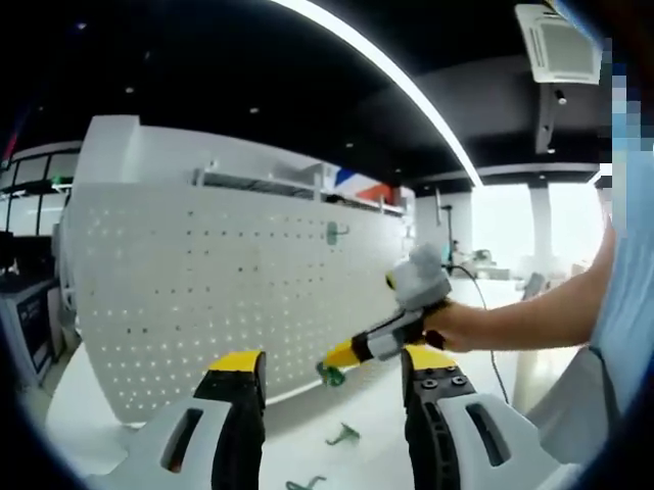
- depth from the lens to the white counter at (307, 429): 0.258 m
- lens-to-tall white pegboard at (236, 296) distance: 0.292 m
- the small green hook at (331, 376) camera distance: 0.247 m
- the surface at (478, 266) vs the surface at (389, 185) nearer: the surface at (478, 266)
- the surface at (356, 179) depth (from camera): 4.110 m
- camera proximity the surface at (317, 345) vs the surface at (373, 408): the surface at (373, 408)
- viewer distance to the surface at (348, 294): 0.451 m
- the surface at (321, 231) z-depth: 0.398 m
